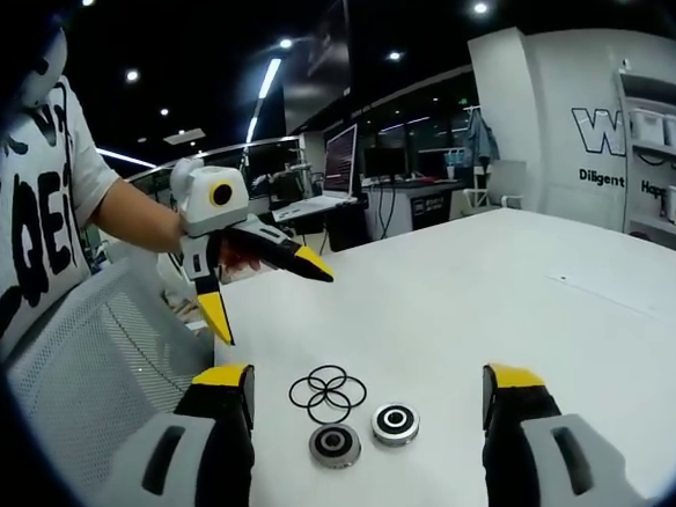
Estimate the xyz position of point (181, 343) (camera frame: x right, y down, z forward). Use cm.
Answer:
(-22.2, 12.3, 27.5)

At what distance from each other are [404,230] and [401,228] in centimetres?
4.4

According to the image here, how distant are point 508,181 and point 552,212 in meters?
1.213

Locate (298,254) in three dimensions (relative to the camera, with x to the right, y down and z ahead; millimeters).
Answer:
(-38, 1, 229)

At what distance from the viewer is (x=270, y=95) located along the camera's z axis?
337.5cm

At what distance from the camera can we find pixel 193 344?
29.7 cm

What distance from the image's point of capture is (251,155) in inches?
176.14

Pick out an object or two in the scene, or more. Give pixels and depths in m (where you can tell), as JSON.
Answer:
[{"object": "rings", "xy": [328, 391]}, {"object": "wheels", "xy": [335, 443], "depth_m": 0.155}, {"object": "mesh chair", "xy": [85, 374]}]

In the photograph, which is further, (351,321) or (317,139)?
(317,139)

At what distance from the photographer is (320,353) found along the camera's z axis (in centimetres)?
29.8

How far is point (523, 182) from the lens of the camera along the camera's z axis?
167.5cm

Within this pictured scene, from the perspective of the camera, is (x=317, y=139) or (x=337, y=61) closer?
(x=337, y=61)

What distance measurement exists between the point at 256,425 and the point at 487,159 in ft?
8.400

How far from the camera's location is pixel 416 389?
21.5 centimetres

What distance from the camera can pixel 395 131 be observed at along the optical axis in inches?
160.64

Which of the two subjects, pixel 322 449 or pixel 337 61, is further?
pixel 337 61

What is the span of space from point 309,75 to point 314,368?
2.823 feet

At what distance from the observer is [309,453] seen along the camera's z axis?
0.534 feet
